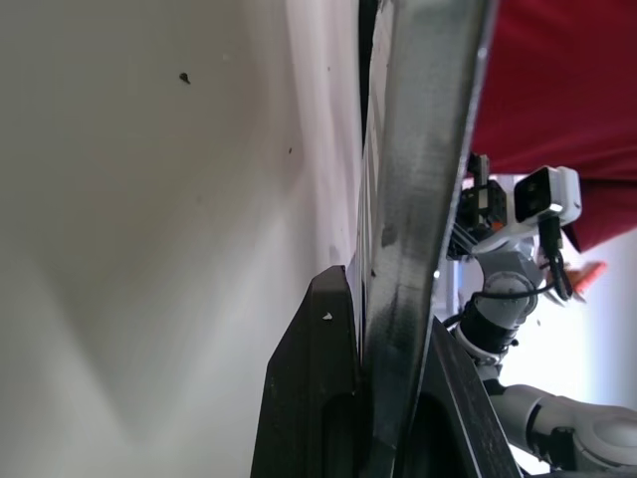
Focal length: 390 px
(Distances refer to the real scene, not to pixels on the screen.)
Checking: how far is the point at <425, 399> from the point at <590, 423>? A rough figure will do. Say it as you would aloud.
forty-one centimetres
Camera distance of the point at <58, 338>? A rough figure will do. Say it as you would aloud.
nine centimetres
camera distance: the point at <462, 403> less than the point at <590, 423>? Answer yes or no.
yes
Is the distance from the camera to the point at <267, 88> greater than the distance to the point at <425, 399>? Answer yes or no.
yes
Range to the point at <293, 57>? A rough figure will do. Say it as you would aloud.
twenty-seven centimetres
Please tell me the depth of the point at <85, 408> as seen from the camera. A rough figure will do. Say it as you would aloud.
ten centimetres
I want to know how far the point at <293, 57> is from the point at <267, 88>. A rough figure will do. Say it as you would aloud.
six centimetres
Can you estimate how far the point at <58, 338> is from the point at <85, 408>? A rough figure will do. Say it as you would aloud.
two centimetres
